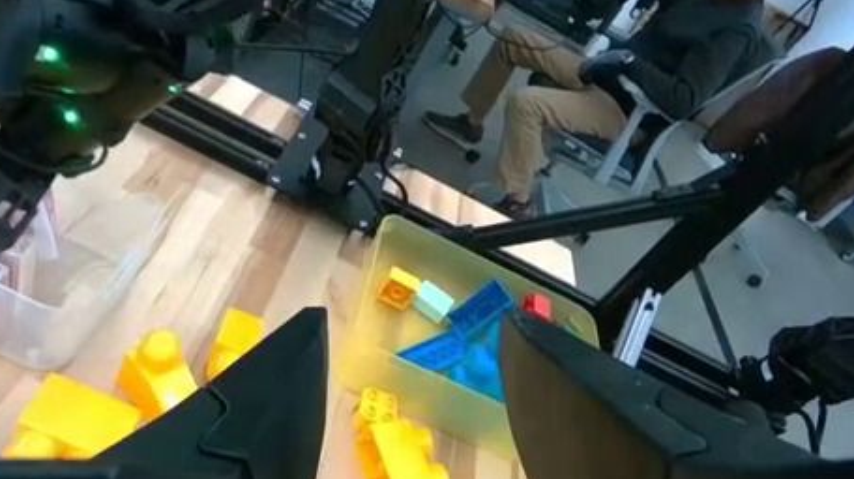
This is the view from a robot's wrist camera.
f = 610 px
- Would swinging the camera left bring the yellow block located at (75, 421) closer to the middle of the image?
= yes
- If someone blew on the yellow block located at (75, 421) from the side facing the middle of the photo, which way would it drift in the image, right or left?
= left
